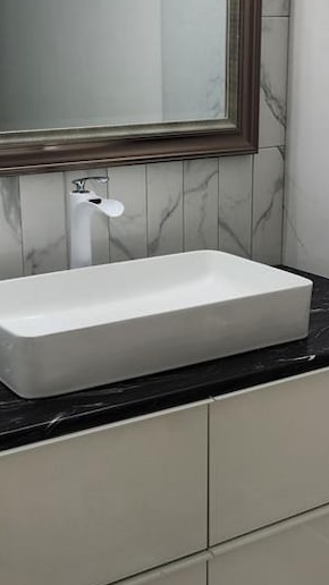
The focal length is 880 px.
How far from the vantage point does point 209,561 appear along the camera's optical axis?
1627 millimetres

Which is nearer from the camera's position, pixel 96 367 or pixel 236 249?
pixel 96 367

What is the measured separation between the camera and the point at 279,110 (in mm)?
2184

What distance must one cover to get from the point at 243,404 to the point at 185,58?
0.87 metres

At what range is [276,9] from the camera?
211 cm

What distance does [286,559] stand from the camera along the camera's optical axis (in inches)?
69.0

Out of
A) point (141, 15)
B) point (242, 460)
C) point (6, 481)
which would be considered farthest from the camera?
point (141, 15)

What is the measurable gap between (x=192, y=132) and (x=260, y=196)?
0.28 meters

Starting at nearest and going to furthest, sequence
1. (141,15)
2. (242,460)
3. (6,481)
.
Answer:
(6,481), (242,460), (141,15)

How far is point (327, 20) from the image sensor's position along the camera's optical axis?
203 cm

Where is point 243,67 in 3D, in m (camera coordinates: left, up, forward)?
(-0.19, 0.54, 2.08)

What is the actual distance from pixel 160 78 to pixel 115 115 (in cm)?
15

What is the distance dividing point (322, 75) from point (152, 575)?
1.20 meters

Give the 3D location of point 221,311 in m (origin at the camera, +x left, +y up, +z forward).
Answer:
(-0.10, -0.03, 1.58)

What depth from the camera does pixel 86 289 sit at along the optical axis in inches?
72.3

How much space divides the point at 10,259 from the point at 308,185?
2.54 feet

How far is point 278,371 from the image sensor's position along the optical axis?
62.9 inches

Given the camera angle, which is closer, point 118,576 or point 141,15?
point 118,576

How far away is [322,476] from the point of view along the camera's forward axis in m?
1.75

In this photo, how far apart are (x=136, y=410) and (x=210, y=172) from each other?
0.84 meters

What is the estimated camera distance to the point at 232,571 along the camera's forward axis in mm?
1672

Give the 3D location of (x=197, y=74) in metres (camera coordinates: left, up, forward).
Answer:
(-0.08, 0.51, 2.04)

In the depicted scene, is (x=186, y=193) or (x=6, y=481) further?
(x=186, y=193)
